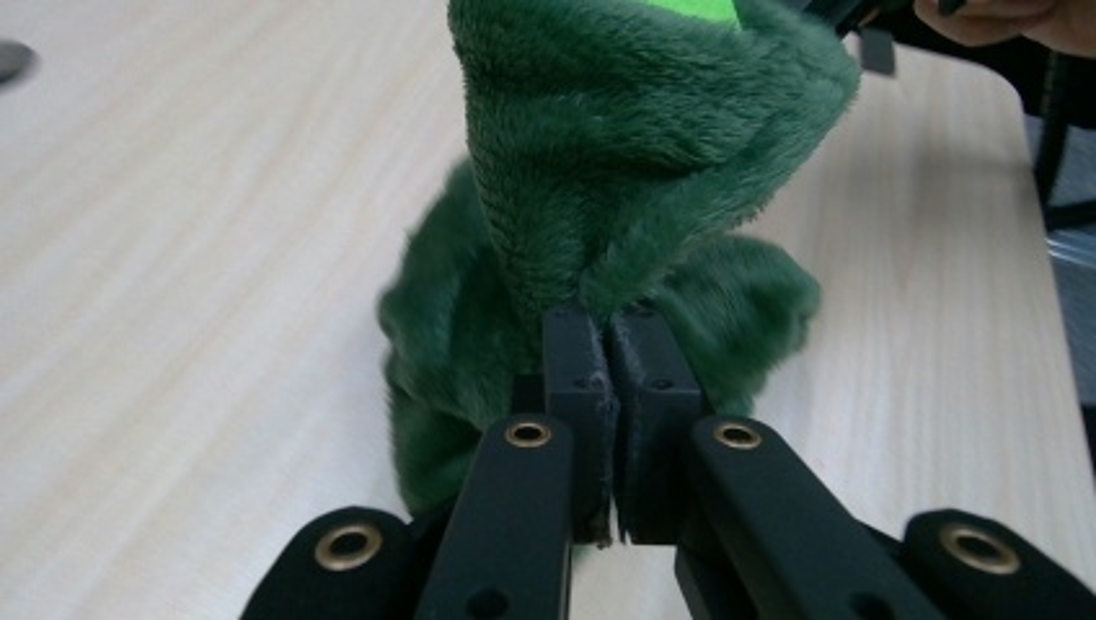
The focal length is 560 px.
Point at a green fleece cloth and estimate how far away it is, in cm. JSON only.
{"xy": [652, 112], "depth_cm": 9.3}
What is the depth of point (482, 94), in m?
0.10
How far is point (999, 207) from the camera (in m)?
0.27
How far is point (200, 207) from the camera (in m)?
0.24
